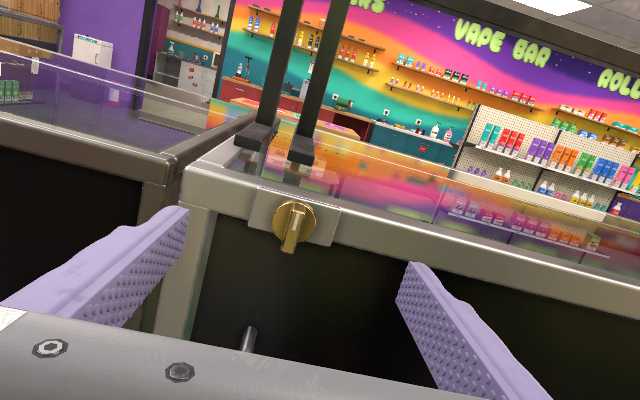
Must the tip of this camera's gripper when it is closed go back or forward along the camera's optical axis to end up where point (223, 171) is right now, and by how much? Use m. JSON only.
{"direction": "forward", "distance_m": 0.071}

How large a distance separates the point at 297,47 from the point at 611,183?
4204 millimetres

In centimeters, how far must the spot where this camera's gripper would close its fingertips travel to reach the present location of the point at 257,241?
9.3

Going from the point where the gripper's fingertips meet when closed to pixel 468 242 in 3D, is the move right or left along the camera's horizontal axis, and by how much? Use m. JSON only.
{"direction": "right", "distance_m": 0.119}

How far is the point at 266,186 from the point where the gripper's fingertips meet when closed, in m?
0.081

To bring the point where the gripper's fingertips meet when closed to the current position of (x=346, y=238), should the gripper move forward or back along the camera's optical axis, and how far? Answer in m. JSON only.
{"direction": "forward", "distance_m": 0.077}

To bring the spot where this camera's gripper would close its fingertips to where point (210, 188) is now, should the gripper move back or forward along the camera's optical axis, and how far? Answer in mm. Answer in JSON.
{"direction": "forward", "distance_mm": 63}

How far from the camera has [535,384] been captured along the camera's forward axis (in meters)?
0.106

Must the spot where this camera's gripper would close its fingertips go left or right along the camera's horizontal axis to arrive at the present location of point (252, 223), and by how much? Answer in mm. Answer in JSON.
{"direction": "left", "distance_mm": 35}

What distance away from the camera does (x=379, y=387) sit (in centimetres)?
7.1

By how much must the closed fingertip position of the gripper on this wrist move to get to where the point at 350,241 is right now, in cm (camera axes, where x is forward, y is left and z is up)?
(7.8, -3.3, -0.1)

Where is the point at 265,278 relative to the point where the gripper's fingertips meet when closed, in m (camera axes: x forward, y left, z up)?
(0.095, 0.030, -0.031)

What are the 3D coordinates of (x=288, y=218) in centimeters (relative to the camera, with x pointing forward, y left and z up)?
(23.5, 2.0, -1.2)

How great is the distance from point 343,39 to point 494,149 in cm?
282.0

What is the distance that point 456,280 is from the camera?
0.284 m

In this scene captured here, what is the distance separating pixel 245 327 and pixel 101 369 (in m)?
0.245

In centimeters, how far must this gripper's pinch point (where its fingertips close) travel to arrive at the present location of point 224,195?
9.0

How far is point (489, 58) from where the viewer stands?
17.903 feet

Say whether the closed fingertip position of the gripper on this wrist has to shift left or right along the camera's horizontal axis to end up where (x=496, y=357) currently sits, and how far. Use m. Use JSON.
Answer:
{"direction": "right", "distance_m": 0.066}

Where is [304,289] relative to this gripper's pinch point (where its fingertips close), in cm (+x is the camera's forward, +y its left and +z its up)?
(9.9, 0.1, -4.0)
